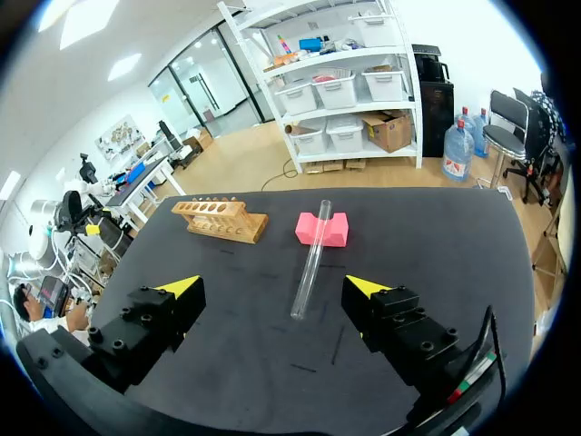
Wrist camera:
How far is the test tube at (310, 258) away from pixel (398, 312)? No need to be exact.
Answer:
Around 24 centimeters.
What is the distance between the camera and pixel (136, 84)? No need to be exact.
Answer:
Estimated at 299 centimeters.
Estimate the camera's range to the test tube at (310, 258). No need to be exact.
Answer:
I'd say 29 centimeters.
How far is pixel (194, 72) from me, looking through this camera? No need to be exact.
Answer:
323 centimeters from the camera.
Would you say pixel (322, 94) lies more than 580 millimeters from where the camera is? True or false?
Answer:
true
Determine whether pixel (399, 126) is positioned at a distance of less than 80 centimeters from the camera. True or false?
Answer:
false
